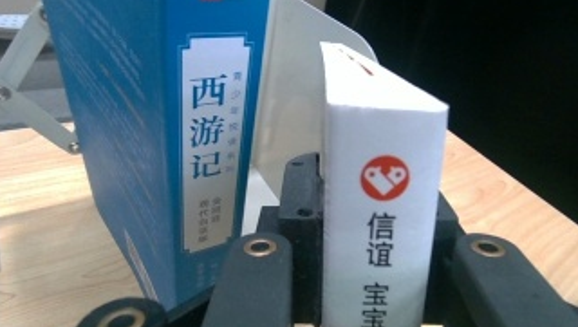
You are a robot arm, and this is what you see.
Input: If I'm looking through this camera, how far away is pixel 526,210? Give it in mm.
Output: Looks like 410 mm.
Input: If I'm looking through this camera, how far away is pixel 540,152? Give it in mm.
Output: Looks like 863 mm.
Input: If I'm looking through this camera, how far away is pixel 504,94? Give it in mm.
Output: Looks like 971 mm.
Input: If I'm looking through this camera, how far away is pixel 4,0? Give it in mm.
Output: Looks like 1183 mm.
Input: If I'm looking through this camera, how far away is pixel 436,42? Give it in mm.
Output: Looks like 1277 mm.
